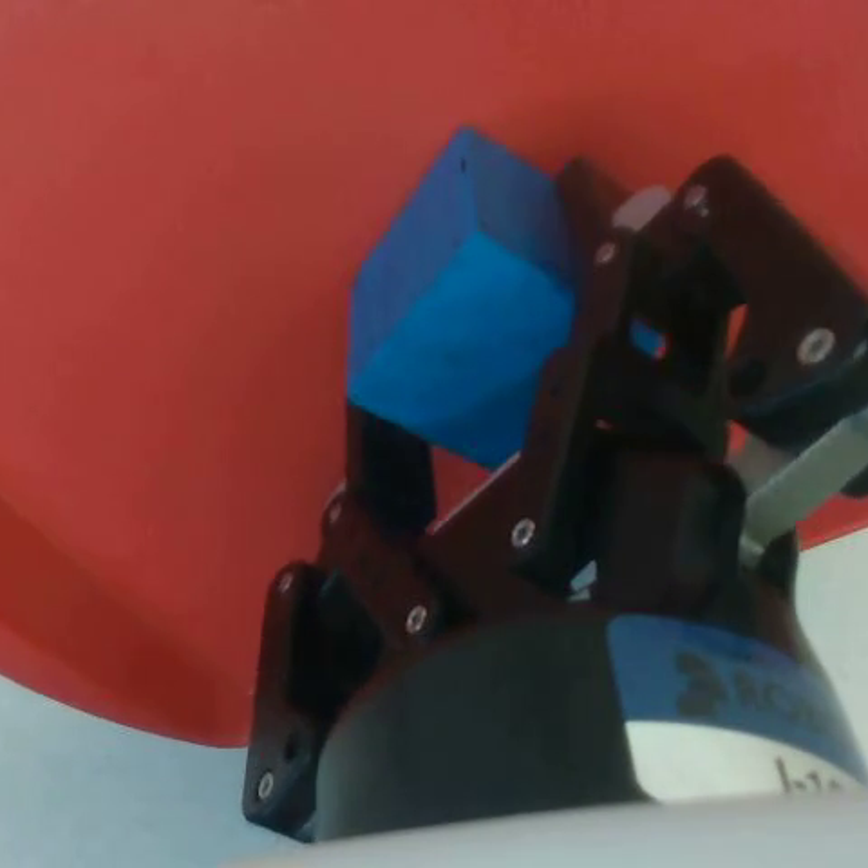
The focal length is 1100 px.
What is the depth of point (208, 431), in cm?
31.4
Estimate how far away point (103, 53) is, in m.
0.243
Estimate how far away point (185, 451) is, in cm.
31.9
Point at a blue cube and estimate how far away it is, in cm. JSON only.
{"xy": [449, 310], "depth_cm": 21.2}
